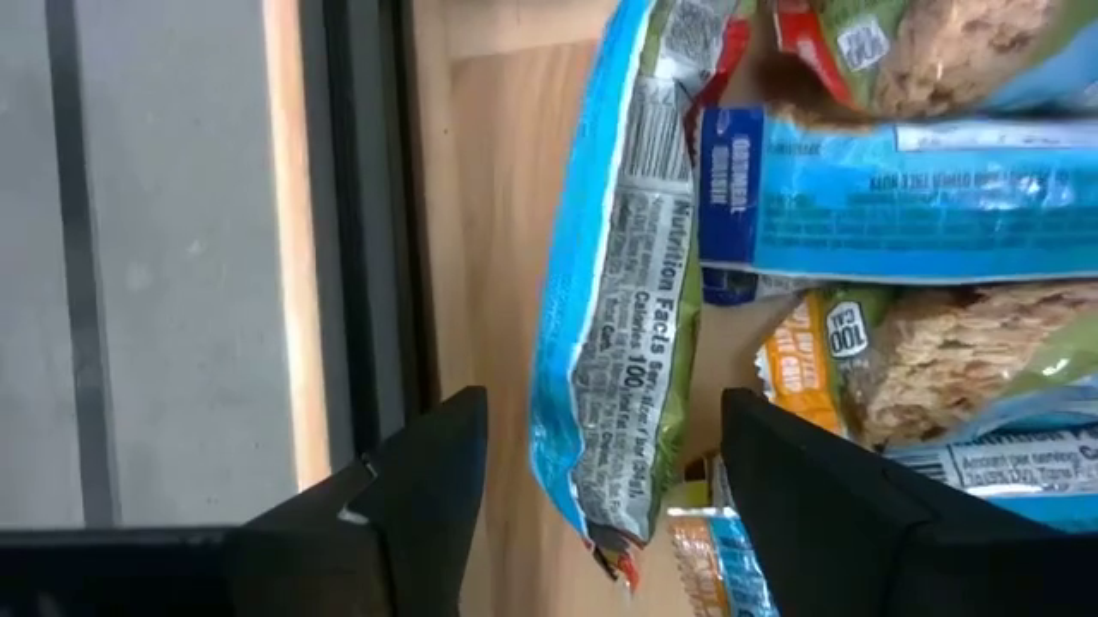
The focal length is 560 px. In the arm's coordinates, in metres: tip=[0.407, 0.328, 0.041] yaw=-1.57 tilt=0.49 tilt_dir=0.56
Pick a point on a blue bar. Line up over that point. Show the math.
Blue bar: pixel (601, 343)
Where the gripper would land: (605, 410)
Offset right in the picture ~ 0.000 m
Offset up in the picture ~ 0.013 m
Picture right, in the arm's axes = (cos(yaw), sin(yaw)) = (cos(-1.57), sin(-1.57)) = (0.001, -1.000)
Picture up, in the arm's axes = (-sin(yaw), cos(yaw)) = (1.000, 0.001)
Move = offset right * picture right + offset up * picture up = 0.000 * (0.001, -1.000) + 0.013 * (1.000, 0.001) = (0.013, 0.000) m
Goal = tip + move = (0.407, 0.328) + (0.013, 0.000) = (0.420, 0.328) m
Length of the move = sqrt(0.013**2 + 0.000**2) = 0.013 m
Lined up already (within 0.02 m)? 0.013 < 0.02, so yes
